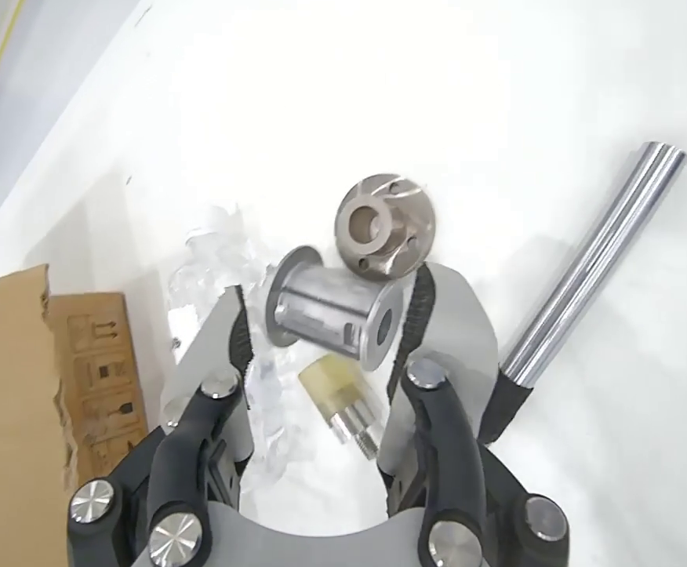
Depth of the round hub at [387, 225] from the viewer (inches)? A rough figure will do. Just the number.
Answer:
7
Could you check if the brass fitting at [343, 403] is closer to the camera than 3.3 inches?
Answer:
No.
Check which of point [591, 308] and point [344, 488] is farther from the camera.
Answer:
point [344, 488]
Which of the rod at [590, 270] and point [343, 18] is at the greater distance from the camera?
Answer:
point [343, 18]
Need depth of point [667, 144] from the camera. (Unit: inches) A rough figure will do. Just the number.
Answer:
6
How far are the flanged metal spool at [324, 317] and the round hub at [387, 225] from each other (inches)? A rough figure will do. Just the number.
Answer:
2
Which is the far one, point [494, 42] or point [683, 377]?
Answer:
point [494, 42]
